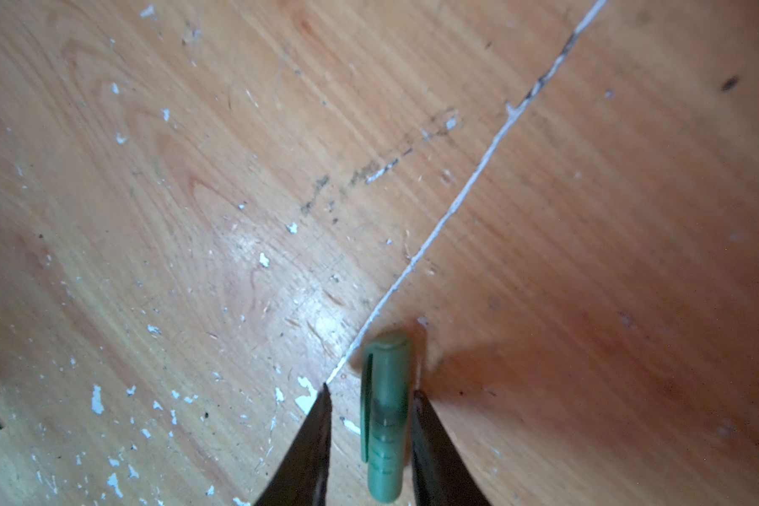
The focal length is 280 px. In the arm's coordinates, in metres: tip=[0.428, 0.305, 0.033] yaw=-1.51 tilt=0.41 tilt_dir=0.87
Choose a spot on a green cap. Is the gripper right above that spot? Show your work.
Green cap: pixel (386, 416)
Going straight down, the gripper lands at: (368, 403)
Offset right in the image: about 0.007 m
Offset up in the image: about -0.002 m
Image right, in the arm's axes = (cos(yaw), sin(yaw)) = (cos(-1.51), sin(-1.51)) = (0.061, -0.998)
Image up, in the arm's axes = (-sin(yaw), cos(yaw)) = (0.998, 0.061)
Move = offset right * image right + offset up * image up = 0.007 * (0.061, -0.998) + (-0.002) * (0.998, 0.061) = (-0.002, -0.007) m
Target = tip + move = (0.428, 0.305) + (-0.002, -0.007) = (0.426, 0.298) m
Distance to move = sqrt((-0.002)^2 + (-0.007)^2) = 0.007 m
Lined up (within 0.02 m)? 0.007 < 0.02, so yes
